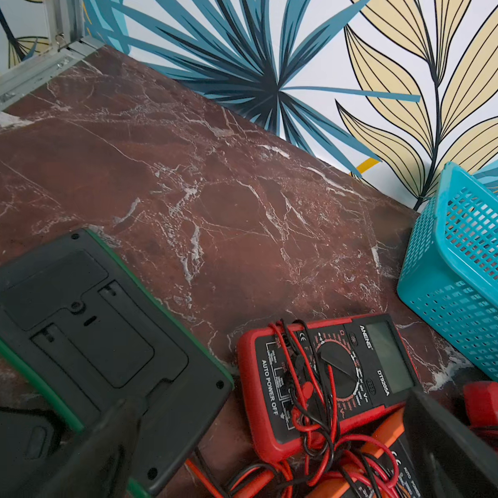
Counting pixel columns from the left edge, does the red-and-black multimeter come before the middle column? no
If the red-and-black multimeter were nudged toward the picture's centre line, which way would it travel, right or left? left
